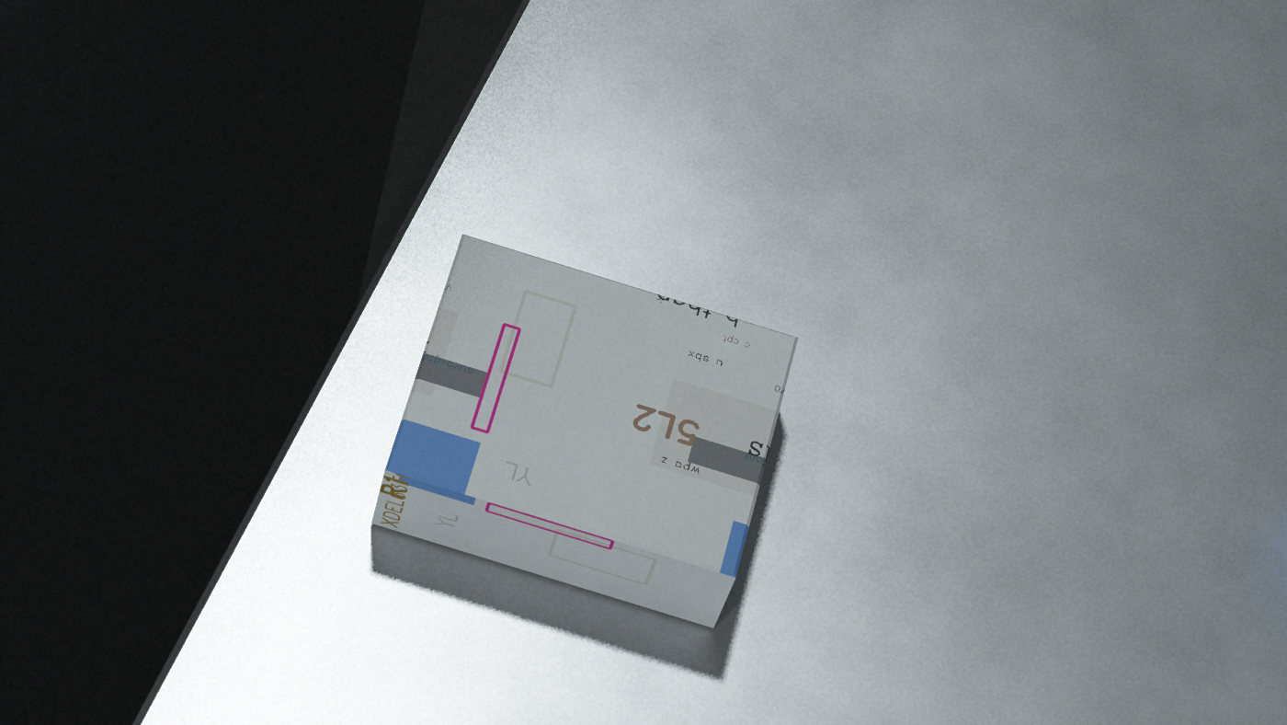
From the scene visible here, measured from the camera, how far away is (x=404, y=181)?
5.946 feet

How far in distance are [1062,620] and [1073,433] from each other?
0.171 feet

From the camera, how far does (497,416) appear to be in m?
0.835

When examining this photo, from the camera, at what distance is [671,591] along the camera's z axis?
0.837 meters

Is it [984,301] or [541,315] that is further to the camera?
[984,301]

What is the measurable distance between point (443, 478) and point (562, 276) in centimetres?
6.3

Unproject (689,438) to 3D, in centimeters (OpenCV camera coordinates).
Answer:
(1.1, 1.7, 84.1)

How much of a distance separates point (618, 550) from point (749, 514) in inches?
1.24

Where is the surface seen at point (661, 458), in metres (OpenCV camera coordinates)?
(0.004, 0.022, 0.837)

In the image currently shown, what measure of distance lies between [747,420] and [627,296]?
4.2 centimetres

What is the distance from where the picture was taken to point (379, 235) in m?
1.793

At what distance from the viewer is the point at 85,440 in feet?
3.987

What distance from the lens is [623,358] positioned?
849mm

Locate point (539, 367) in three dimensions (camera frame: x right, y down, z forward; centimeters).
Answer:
(-2.4, 0.1, 84.3)

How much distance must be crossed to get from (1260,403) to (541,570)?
0.192 meters

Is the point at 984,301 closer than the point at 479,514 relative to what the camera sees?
No

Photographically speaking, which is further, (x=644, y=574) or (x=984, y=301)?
(x=984, y=301)

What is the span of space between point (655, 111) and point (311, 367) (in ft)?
2.523

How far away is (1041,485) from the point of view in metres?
0.884

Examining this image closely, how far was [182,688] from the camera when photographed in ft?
2.673

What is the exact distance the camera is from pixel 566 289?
33.70 inches
